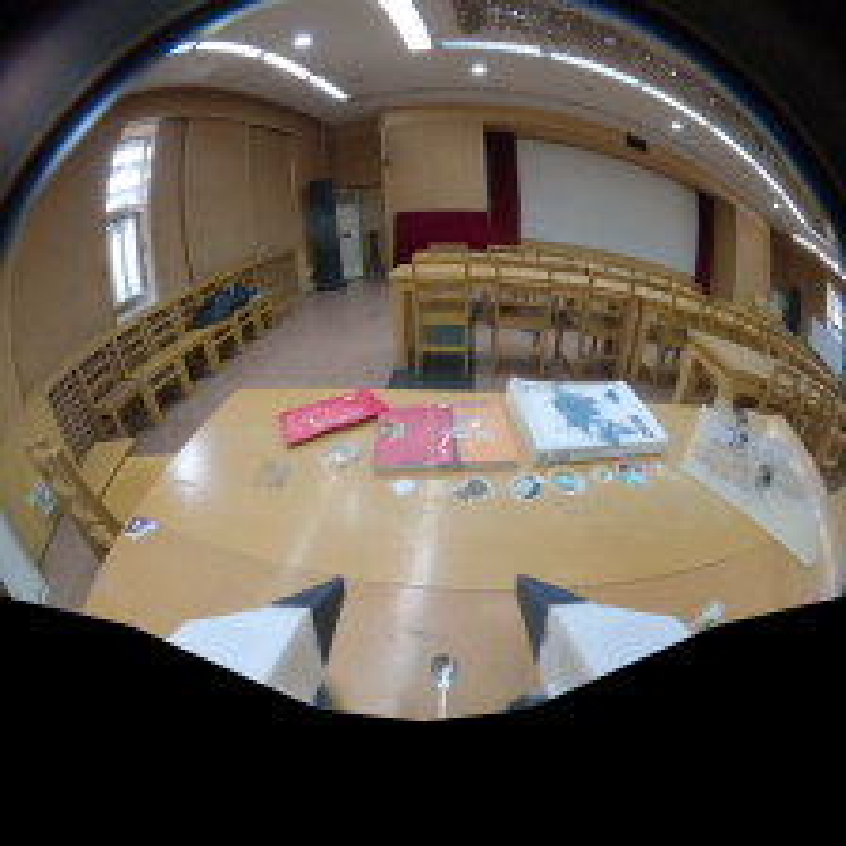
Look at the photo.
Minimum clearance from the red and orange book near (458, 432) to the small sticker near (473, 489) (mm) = 23
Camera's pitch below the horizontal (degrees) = 35
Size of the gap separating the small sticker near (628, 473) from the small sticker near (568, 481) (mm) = 72
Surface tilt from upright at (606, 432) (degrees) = 88
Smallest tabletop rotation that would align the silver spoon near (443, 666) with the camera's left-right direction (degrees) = 89
